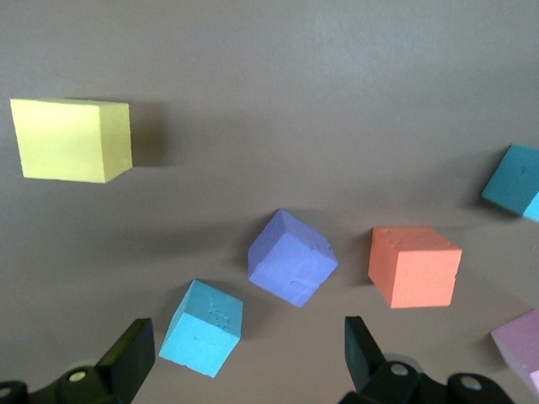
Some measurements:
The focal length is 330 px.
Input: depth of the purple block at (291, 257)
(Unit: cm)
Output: The camera is 29.0 cm from the purple block at (291, 257).
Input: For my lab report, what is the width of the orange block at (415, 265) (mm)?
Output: It's about 89 mm across.
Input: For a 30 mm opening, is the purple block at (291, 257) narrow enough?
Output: No.
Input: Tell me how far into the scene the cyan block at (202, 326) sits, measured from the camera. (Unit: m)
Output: Roughly 0.309 m from the viewpoint.
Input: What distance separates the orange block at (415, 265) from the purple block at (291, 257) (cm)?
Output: My estimate is 11.4 cm.
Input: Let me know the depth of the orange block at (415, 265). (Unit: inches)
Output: That's 11.7 in.
